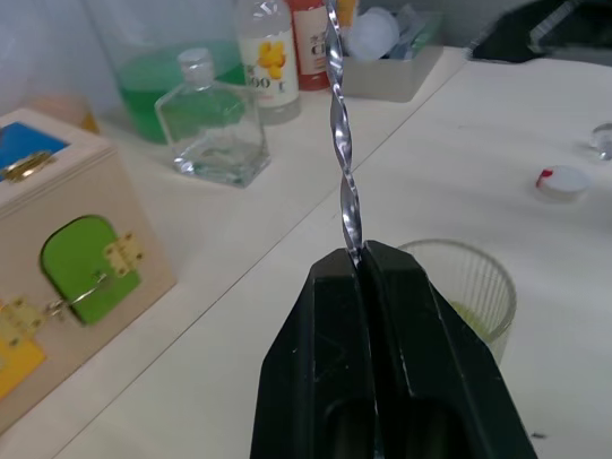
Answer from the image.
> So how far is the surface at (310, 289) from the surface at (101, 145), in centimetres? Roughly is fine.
Straight line: 25 centimetres.
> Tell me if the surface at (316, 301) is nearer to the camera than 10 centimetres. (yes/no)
yes
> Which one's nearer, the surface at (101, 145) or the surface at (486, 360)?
The surface at (486, 360) is the nearer one.
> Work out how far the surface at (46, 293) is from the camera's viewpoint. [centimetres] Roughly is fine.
Depth: 28 centimetres.
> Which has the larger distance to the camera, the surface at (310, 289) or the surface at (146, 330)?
I'd go with the surface at (146, 330).
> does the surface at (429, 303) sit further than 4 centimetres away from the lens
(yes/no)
yes
